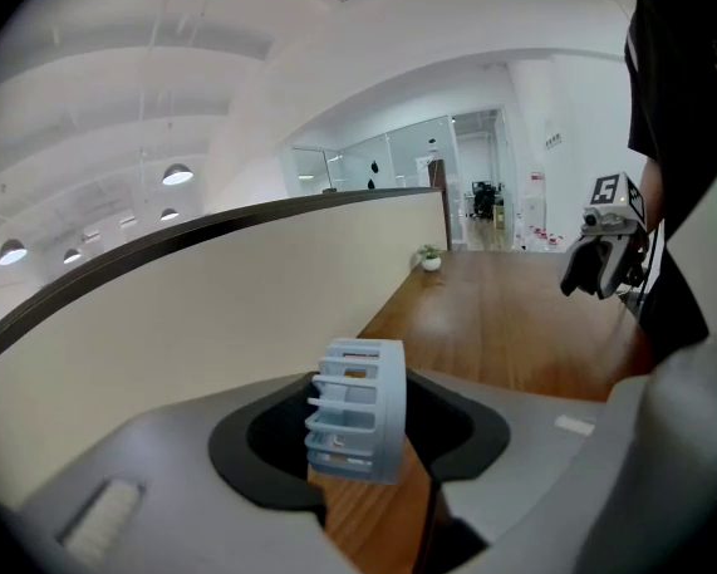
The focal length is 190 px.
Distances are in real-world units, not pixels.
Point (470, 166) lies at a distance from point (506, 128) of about 5.3 feet.
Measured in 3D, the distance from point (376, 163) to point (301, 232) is 13.6 feet.
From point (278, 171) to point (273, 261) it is 10.6 feet.
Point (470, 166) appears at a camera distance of 11.6 feet.
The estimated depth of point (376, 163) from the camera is 11.6 feet.
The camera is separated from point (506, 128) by 6.5 feet.
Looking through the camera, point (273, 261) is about 0.8 feet away.
